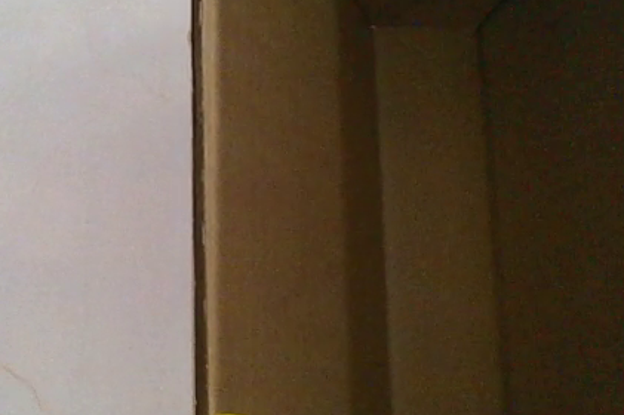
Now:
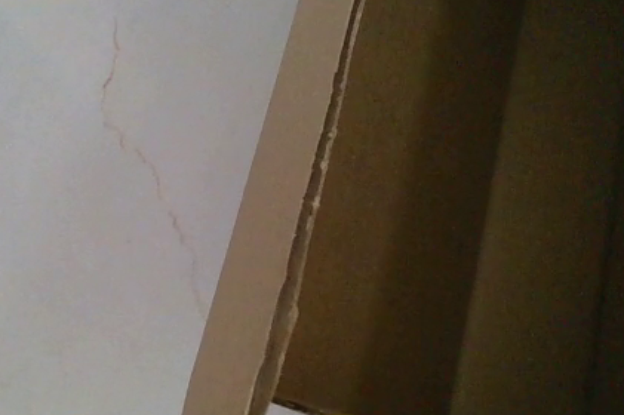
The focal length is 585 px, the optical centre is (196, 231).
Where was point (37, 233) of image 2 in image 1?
out of view
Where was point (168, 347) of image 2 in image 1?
out of view
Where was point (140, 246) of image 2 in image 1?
out of view
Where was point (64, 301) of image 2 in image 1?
out of view
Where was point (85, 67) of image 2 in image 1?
out of view
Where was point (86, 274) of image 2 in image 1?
out of view
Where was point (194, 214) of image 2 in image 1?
out of view
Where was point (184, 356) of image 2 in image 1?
out of view
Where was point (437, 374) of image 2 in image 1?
out of view
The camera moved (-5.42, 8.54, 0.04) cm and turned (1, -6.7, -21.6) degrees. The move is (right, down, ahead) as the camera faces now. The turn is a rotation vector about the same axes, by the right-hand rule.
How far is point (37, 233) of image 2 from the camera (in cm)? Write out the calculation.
In image 1: out of view, so can't triangulate
Depth by eye ≈ 31.8 cm
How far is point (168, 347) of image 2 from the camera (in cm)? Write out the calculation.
In image 1: out of view, so can't triangulate
Depth by eye ≈ 28.1 cm
